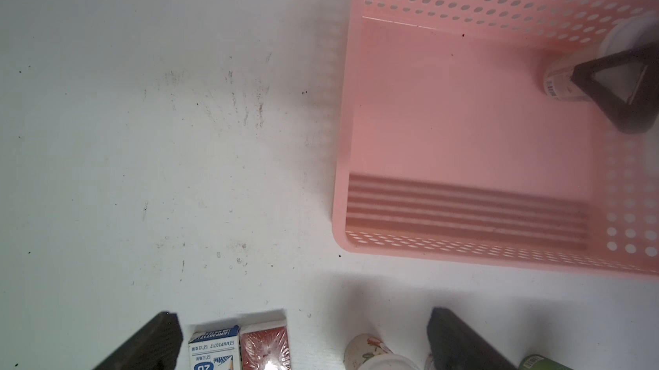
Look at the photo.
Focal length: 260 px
The forward distance from the fingertips along the gripper's pointing direction to the pink basket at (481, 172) is 0.213m.
The sideways correction needed to align the end effector with the pink basket is 0.205m to the right.
